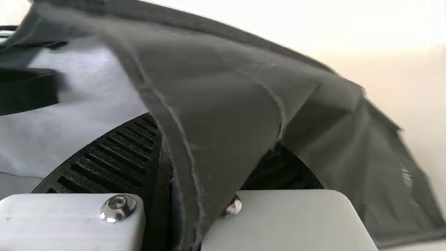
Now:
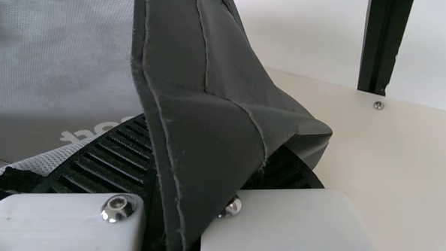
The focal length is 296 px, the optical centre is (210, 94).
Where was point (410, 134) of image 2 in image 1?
out of view
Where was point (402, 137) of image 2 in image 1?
out of view
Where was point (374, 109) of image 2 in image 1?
out of view
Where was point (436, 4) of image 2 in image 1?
out of view
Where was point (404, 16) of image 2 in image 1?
out of view
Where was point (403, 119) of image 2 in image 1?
out of view
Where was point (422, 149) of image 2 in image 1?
out of view
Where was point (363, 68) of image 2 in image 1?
out of view
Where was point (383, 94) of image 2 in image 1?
out of view
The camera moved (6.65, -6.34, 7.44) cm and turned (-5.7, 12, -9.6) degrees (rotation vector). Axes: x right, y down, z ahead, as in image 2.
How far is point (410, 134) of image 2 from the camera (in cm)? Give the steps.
Match in image 1: out of view, so can't triangulate
Estimated depth ≈ 40.4 cm
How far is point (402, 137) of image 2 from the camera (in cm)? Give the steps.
Match in image 1: out of view, so can't triangulate
Estimated depth ≈ 40.5 cm
